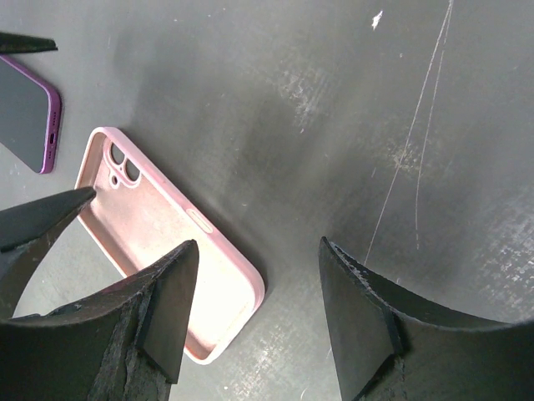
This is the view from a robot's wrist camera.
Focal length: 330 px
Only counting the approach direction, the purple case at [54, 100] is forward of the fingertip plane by 128 mm.
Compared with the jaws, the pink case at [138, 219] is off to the left.
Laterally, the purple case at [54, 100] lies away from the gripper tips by 150 mm left.
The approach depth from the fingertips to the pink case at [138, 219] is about 48 mm.
